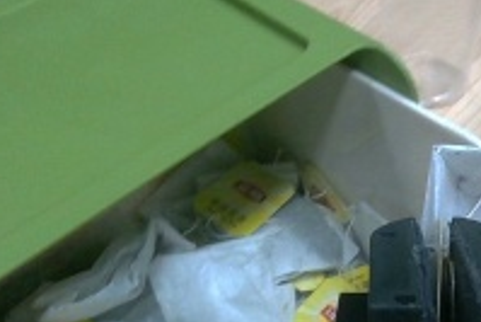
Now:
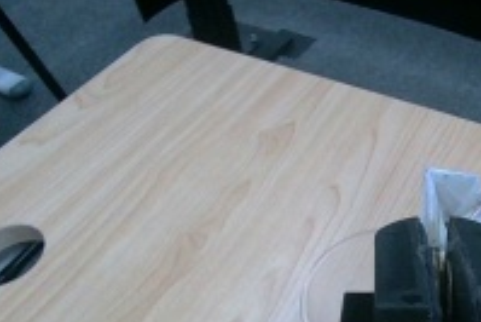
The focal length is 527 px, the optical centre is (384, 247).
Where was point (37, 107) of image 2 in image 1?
hidden
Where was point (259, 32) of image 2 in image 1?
out of view
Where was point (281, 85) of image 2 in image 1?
out of view
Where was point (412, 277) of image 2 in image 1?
on the gripper
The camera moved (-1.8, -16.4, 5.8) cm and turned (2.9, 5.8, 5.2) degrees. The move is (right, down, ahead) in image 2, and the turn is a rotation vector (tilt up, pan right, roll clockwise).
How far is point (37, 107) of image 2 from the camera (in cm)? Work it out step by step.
Match in image 1: hidden, so can't triangulate
Estimated depth ≈ 138.5 cm
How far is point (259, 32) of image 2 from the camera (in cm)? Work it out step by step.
Match in image 1: out of view, so can't triangulate
Estimated depth ≈ 155.0 cm
